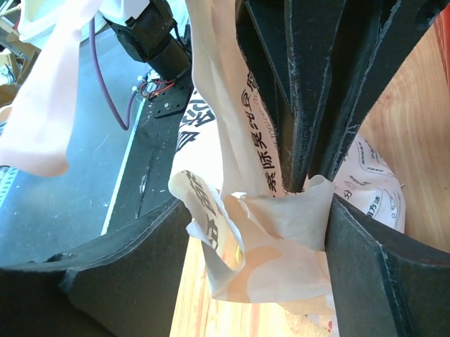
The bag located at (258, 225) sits 2.8 centimeters from the gripper's fingertips.
